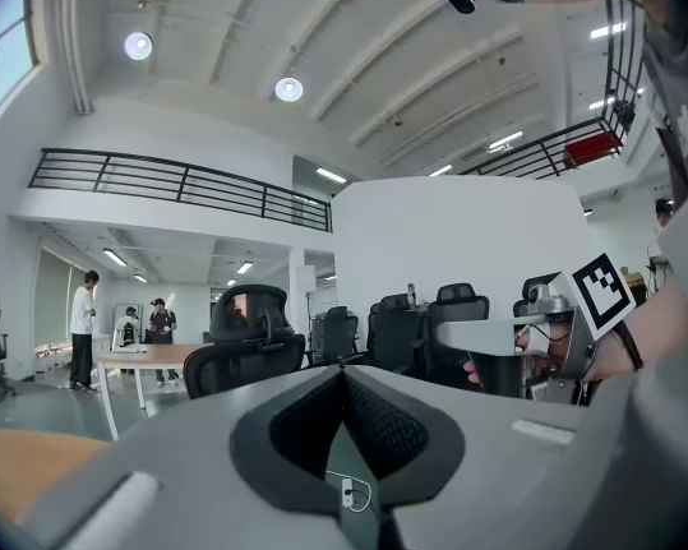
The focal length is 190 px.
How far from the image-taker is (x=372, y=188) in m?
3.506

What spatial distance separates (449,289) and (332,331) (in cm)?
143.1

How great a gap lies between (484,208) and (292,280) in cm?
328.5

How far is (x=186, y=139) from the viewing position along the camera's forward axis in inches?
100.86

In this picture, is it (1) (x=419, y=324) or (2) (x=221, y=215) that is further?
(2) (x=221, y=215)

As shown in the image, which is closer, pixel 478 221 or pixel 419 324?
pixel 419 324

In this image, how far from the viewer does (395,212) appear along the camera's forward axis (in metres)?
3.106

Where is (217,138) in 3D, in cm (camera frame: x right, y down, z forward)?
(-255.4, -277.2, 296.1)

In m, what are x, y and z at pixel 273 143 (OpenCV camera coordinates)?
(-1.635, -3.083, 3.815)

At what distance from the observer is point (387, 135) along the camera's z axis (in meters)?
5.450

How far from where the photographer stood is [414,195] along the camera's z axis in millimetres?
2846

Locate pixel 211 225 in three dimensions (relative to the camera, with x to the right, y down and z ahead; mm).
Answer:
(-2135, -799, 2672)

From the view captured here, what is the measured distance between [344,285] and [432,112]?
5.850 m

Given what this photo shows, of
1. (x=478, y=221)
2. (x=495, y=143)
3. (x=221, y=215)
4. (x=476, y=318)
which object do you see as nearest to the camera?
(x=476, y=318)

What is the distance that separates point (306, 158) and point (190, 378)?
17.615ft

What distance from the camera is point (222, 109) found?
2.971 m

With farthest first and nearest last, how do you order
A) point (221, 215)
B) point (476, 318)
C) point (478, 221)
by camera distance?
point (221, 215)
point (478, 221)
point (476, 318)

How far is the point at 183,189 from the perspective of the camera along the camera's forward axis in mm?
2542

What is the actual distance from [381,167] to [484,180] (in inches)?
202.84

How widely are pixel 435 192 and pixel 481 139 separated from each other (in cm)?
519.8

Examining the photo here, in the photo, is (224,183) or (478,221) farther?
(224,183)

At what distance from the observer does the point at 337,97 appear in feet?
13.781

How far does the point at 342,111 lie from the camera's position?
4660 millimetres
